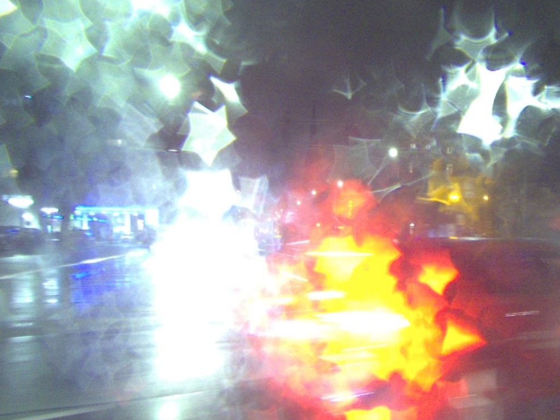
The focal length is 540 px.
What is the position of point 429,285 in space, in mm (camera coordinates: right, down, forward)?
(1066, 516, 3813)

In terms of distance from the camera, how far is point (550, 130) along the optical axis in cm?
5690

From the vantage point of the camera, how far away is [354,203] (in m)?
6.57

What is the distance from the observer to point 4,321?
963 centimetres

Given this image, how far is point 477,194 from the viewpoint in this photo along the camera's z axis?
95.2 feet

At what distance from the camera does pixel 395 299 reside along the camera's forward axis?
3649 millimetres

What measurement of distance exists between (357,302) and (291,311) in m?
0.64

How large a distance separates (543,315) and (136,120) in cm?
5572

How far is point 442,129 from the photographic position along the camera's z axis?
29258 mm

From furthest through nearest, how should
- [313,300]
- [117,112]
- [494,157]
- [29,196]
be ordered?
[29,196]
[117,112]
[494,157]
[313,300]

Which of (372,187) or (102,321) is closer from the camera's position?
(372,187)

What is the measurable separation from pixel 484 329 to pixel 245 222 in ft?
64.6

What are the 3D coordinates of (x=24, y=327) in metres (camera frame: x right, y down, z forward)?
(-4.12, 1.84, 8.93)

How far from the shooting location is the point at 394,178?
6.07 meters

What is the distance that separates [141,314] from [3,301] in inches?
195

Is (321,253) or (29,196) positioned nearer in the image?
(321,253)

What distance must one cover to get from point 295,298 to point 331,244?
534mm

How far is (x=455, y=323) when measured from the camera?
376cm

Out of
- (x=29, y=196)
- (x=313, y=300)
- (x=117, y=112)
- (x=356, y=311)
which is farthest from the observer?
(x=29, y=196)

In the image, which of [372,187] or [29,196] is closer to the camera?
[372,187]

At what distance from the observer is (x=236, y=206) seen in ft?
76.9

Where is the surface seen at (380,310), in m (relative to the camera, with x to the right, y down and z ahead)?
(0.67, 0.64, 3.57)

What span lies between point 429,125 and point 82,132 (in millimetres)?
29755
